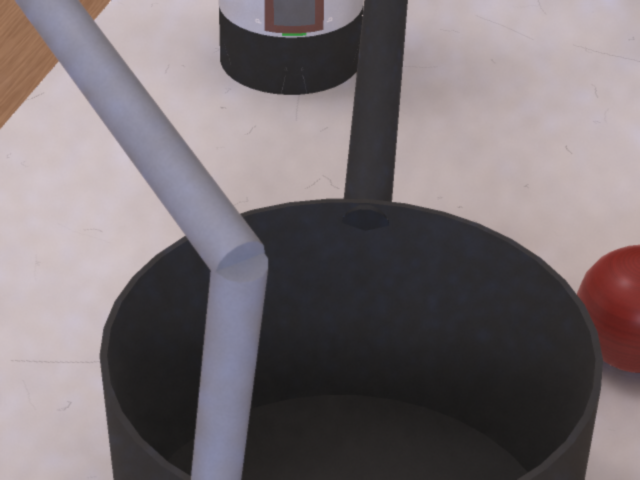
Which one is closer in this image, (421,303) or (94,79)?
(94,79)

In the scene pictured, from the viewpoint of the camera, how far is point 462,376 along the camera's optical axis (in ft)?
2.72

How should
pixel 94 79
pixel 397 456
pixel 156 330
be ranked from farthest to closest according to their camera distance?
pixel 397 456 → pixel 156 330 → pixel 94 79

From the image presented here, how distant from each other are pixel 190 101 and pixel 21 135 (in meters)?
0.10

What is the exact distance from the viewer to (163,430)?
31.76 inches

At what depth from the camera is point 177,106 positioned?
42.01 inches

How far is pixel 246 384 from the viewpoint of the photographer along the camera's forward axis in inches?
15.57

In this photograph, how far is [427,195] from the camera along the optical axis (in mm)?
997

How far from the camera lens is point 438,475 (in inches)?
32.03

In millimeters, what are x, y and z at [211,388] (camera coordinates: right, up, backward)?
(-24, -33, -395)

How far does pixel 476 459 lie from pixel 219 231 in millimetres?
472

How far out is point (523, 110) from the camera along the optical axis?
3.506 ft

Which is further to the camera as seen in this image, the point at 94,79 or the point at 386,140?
the point at 386,140

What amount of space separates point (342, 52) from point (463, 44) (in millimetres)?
94

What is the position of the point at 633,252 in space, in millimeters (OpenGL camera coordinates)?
(151, -6, -862)

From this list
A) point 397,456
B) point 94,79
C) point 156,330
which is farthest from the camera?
point 397,456

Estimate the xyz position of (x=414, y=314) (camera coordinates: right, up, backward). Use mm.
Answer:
(43, -34, -822)

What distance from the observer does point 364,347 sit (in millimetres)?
839

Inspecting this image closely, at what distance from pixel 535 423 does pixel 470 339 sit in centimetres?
4.8

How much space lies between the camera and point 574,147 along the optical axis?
1.04m

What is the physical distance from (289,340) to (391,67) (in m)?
0.14

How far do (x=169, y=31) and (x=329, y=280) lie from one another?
368 millimetres
